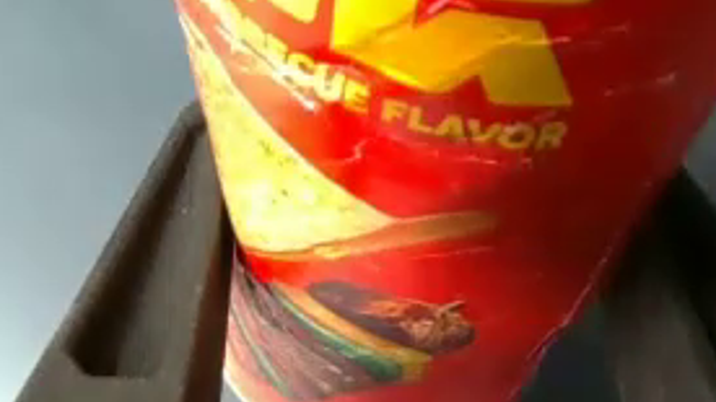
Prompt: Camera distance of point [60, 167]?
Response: 21.9 centimetres.

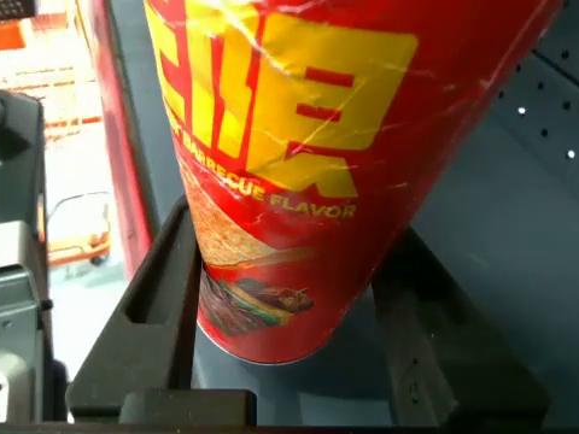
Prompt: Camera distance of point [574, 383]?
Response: 22.4 centimetres.

